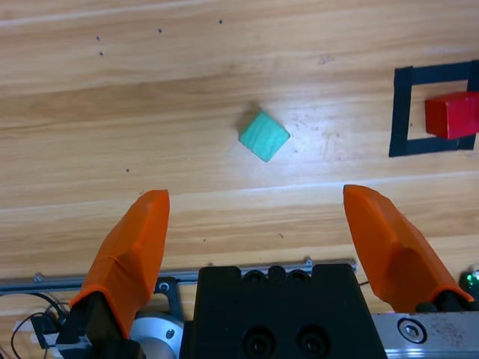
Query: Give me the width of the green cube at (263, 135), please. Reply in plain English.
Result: A grasp on the green cube at (263, 135) requires a jaw opening of about 4.0 centimetres.
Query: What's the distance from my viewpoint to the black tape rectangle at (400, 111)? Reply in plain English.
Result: From the lens, the black tape rectangle at (400, 111) is about 34.1 centimetres away.
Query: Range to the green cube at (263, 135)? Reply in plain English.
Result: Seen from the camera, the green cube at (263, 135) lies at a depth of 31.4 centimetres.
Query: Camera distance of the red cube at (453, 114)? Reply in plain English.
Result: The red cube at (453, 114) appears at a camera distance of 30.2 centimetres.
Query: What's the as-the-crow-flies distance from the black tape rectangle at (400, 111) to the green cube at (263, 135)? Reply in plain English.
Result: Straight-line distance, the black tape rectangle at (400, 111) to the green cube at (263, 135): 16.9 centimetres.
